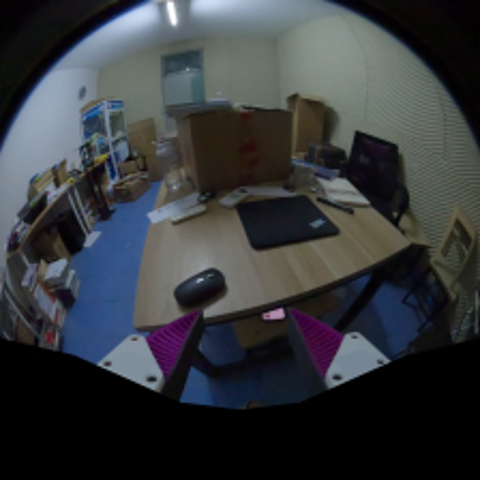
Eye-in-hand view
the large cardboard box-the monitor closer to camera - the large cardboard box
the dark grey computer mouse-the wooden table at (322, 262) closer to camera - the dark grey computer mouse
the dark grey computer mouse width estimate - 5.6 centimeters
